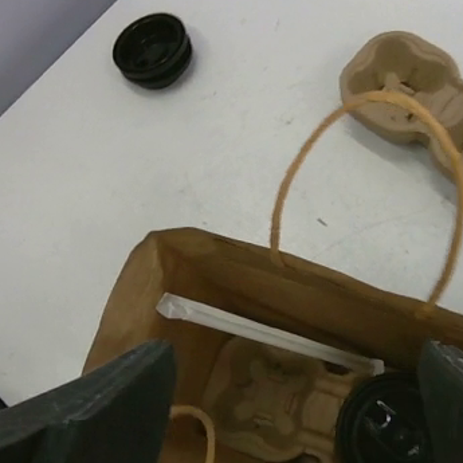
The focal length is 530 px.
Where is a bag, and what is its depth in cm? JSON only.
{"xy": [269, 286], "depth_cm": 31.7}
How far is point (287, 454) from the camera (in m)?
0.446
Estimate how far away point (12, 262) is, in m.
0.571
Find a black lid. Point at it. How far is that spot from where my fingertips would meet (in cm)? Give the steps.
Where the fingertips would meet: at (287, 324), depth ≈ 14.9 cm
Black lid: at (153, 51), depth ≈ 61.0 cm
Forward = object depth − fingertip depth = 61.0 − 14.9 = 46.1 cm
Right of the fingertips ≈ -16.4 cm
Down from the fingertips ≈ -25.7 cm
Total distance = √(forward² + right² + down²) = √(46.1² + (-16.4)² + (-25.7)²) = 55.3 cm
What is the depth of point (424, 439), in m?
0.356
